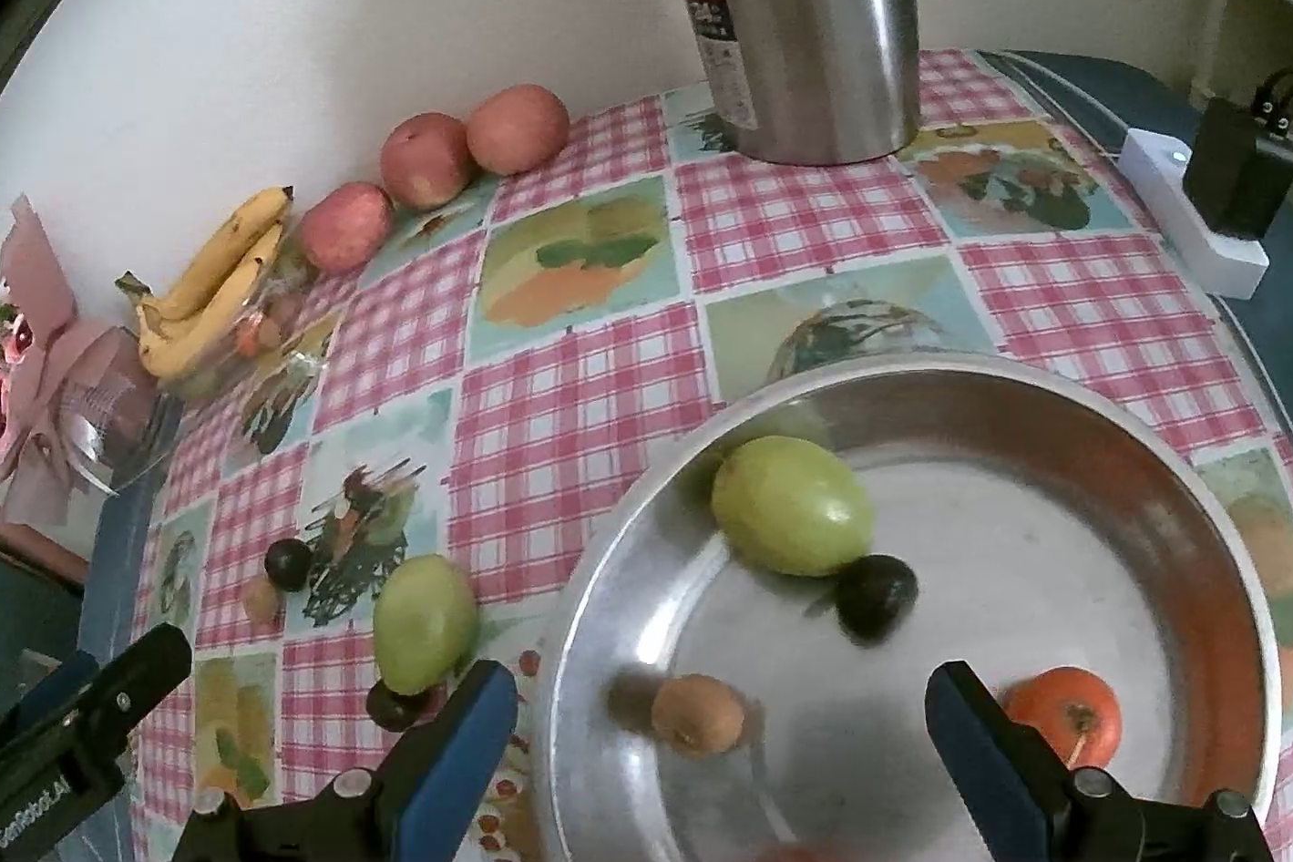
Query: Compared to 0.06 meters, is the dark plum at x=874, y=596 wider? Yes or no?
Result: no
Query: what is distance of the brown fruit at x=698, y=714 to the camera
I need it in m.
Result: The camera is 0.155 meters from the brown fruit at x=698, y=714.
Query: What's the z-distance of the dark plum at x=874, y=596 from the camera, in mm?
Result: Its depth is about 157 millimeters.
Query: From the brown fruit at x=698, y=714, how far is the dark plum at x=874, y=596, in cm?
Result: Best guess: 6.1 centimeters.
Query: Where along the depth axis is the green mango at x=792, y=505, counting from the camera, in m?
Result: The depth is 0.156 meters.
